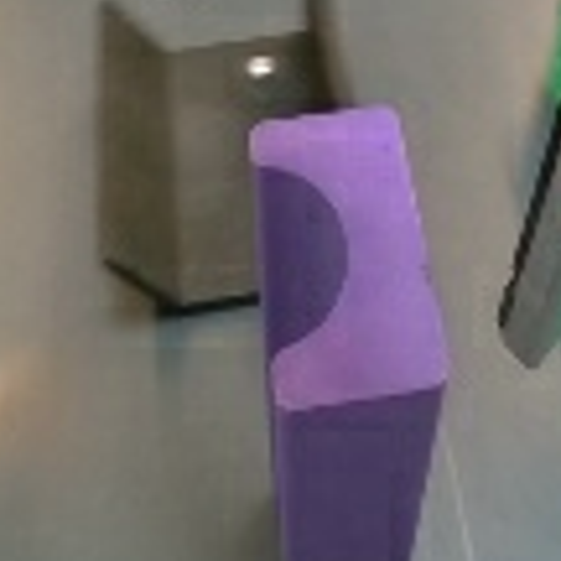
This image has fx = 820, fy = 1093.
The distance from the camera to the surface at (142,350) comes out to 34.5 cm.
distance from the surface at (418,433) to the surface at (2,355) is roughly 22.6 cm
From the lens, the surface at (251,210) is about 36.9 cm away.
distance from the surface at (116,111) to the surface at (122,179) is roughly 2.9 cm
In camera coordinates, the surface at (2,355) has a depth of 34.5 cm.
